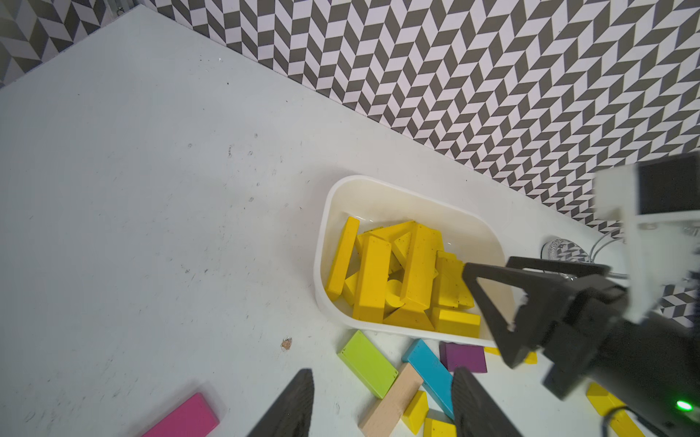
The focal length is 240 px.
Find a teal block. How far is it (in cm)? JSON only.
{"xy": [429, 365], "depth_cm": 28.1}
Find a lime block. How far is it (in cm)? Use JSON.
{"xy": [367, 363], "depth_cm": 25.5}
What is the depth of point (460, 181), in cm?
49.0
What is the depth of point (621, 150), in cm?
46.4
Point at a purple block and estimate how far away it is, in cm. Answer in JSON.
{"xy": [463, 357], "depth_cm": 30.2}
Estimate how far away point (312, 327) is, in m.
0.26
